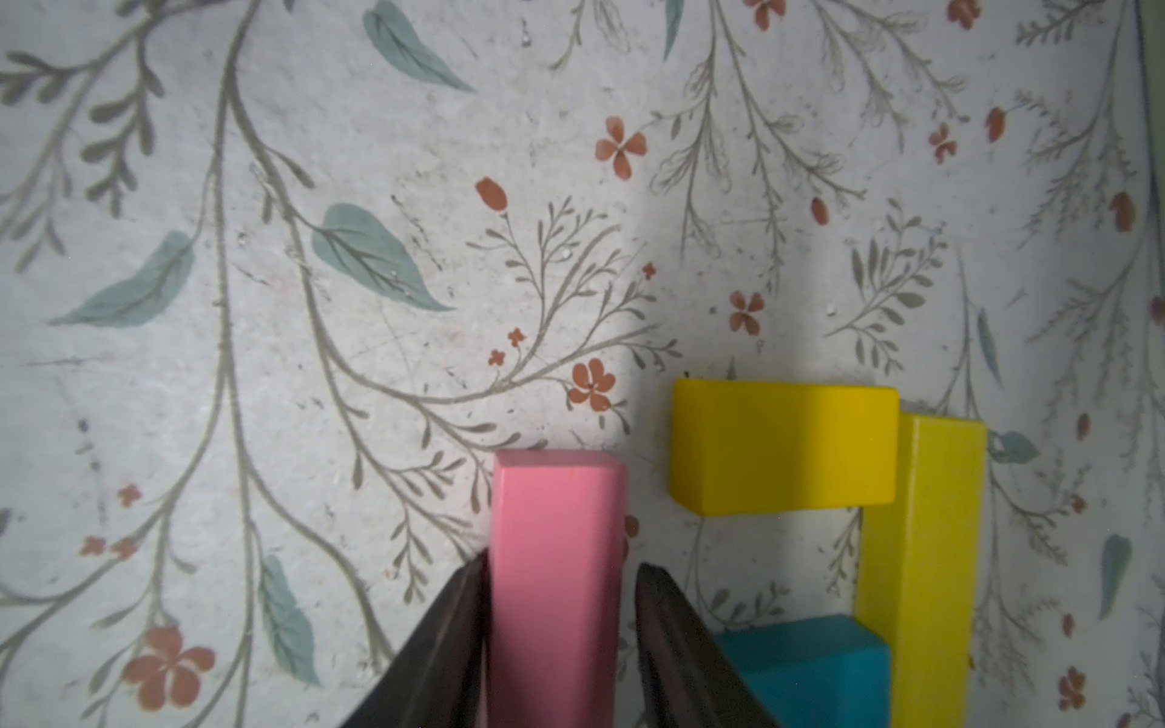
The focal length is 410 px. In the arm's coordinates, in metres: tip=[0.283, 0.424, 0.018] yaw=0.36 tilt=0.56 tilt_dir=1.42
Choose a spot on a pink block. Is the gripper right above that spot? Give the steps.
Pink block: at (554, 504)
Spot straight below the gripper: (568, 589)
Gap right in the image ≈ -0.006 m
Gap up in the image ≈ 0.023 m
Image right, in the arm's axes = (cos(yaw), sin(yaw)) = (cos(0.36), sin(0.36)) = (0.936, 0.352)
Image up, in the arm's axes = (-sin(yaw), cos(yaw)) = (-0.352, 0.936)
Move = gap right · image right + gap up · image up = -0.006 · (0.936, 0.352) + 0.023 · (-0.352, 0.936) = (-0.014, 0.019) m
Goal = tip + move = (0.283, 0.424) + (-0.014, 0.019) = (0.269, 0.443) m
Length of the move = √((-0.014)² + 0.019²) = 0.024 m
Lined up (within 0.02 m)? 0.024 ≥ 0.02, so no
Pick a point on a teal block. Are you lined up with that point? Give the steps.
Teal block: at (812, 667)
Spot straight below the gripper: (568, 589)
Gap right in the image ≈ 0.065 m
Gap up in the image ≈ -0.024 m
Image right, in the arm's axes = (cos(yaw), sin(yaw)) = (cos(0.36), sin(0.36)) = (0.936, 0.352)
Image up, in the arm's axes = (-sin(yaw), cos(yaw)) = (-0.352, 0.936)
Move = gap right · image right + gap up · image up = 0.065 · (0.936, 0.352) + (-0.024) · (-0.352, 0.936) = (0.069, 0.000) m
Goal = tip + move = (0.283, 0.424) + (0.069, 0.000) = (0.352, 0.424) m
Length of the move = √(0.069² + 0.000²) = 0.069 m
Lined up (within 0.02 m)? 0.069 ≥ 0.02, so no
